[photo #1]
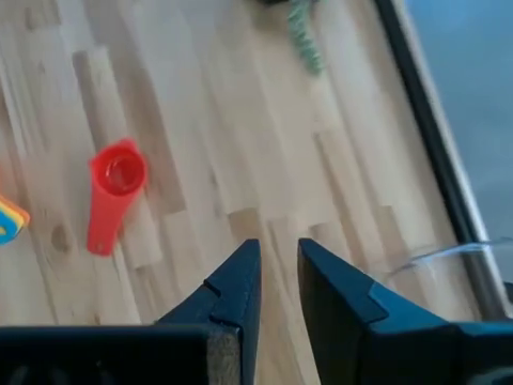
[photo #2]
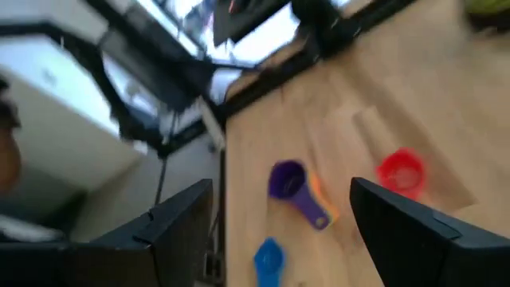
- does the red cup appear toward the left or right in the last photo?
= right
